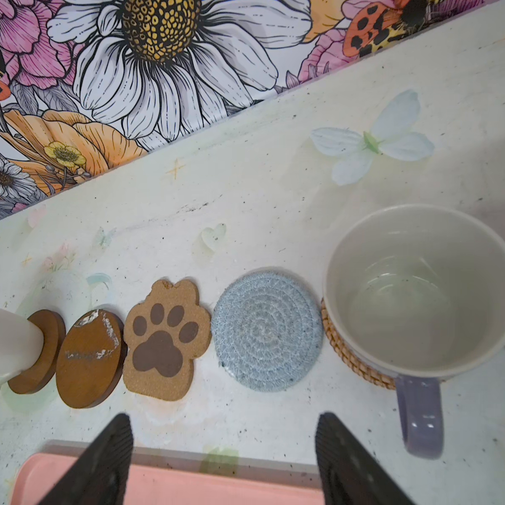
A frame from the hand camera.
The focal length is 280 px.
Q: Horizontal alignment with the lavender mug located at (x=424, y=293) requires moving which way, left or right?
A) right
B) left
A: A) right
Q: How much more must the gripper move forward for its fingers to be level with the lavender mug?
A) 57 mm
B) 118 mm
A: B) 118 mm
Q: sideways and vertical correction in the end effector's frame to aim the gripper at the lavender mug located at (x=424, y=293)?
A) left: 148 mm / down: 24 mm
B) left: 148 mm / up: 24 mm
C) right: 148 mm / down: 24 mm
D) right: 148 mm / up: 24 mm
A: C) right: 148 mm / down: 24 mm
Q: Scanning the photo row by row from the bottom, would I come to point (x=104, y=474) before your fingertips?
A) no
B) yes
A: B) yes
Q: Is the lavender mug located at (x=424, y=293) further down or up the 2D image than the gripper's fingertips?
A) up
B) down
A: A) up
